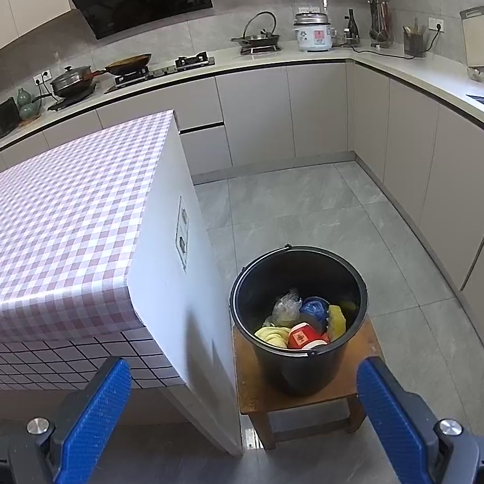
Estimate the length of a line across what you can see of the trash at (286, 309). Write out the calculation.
True span ~ 8.4 cm
Edge pixels: (283, 327), (291, 288)
Apparent span = sqrt((291 - 283)**2 + (327 - 288)**2) = 40 px
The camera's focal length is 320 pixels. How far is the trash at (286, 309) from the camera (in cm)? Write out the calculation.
Distance = focal length * true span / apparent span = 320 * 8.4 / 40 = 67.2 cm
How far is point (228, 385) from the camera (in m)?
0.96
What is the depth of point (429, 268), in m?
1.36
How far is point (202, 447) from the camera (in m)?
0.99
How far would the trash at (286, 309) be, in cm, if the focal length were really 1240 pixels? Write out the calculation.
Distance = focal length * true span / apparent span = 1240 * 8.4 / 40 = 260.4 cm
